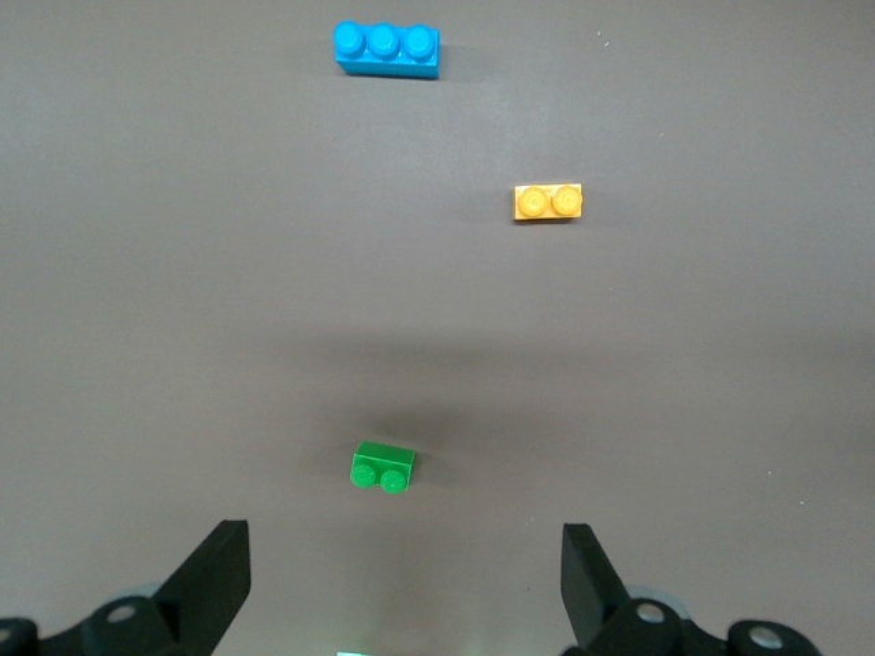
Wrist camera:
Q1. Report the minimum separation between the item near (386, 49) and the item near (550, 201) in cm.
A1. 12.7

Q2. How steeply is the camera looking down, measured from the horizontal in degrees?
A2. 78

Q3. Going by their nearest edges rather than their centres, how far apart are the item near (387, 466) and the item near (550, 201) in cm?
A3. 27.1

